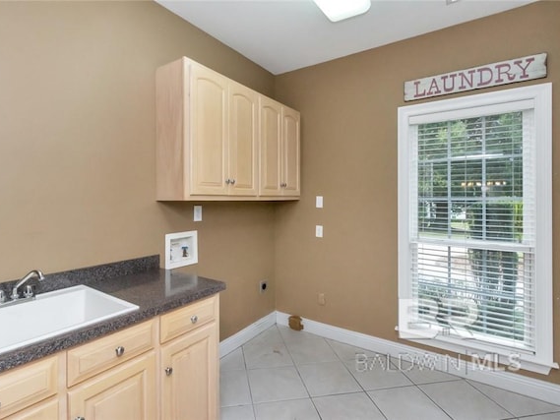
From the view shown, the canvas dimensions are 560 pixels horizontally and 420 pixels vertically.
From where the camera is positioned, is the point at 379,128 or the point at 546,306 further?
the point at 379,128

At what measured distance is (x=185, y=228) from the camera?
87.6 inches

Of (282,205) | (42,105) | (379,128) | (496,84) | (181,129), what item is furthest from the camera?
(282,205)

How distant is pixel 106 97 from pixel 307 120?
1849 millimetres

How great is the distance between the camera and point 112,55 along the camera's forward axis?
1761 millimetres

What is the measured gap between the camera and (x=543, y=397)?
210cm

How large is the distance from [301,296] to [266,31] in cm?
244

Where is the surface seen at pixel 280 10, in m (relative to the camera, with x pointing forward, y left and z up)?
(2.12, 0.00, 1.39)

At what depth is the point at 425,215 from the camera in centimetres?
253

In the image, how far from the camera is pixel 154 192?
1.99 meters

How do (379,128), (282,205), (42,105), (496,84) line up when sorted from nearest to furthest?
1. (42,105)
2. (496,84)
3. (379,128)
4. (282,205)

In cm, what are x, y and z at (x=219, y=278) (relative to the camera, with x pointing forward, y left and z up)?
(257, 51, -59)

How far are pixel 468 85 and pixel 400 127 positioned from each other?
532 millimetres

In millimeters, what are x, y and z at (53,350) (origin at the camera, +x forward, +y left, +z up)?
(982, 755, -470)

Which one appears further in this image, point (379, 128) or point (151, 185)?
point (379, 128)

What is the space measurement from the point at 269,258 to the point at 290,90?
1760mm

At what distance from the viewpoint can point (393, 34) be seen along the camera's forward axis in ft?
8.09

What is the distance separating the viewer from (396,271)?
2.62m

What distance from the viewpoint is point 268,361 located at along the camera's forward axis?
2509 mm

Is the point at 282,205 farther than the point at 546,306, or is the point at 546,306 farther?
the point at 282,205

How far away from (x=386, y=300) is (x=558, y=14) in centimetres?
232

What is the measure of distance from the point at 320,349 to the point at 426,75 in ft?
8.14

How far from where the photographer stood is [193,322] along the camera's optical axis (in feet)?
4.96
